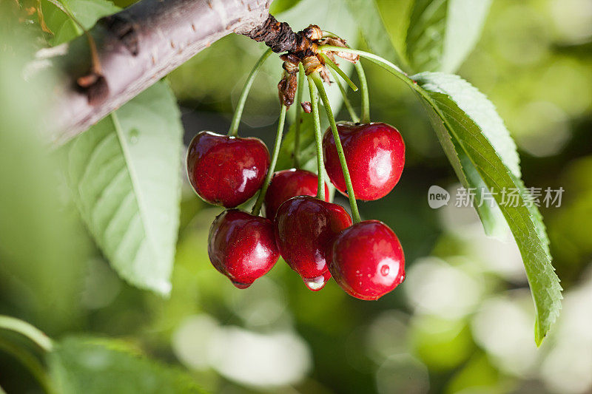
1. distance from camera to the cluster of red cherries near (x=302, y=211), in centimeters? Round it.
About 21 cm
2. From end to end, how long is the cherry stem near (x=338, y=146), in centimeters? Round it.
About 4 cm
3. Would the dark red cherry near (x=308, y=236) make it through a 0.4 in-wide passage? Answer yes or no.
No
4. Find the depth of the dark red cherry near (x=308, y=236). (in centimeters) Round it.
About 21 cm
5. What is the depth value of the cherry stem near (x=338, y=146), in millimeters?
About 217 mm
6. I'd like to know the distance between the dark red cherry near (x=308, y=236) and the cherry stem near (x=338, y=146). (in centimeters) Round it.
About 3 cm
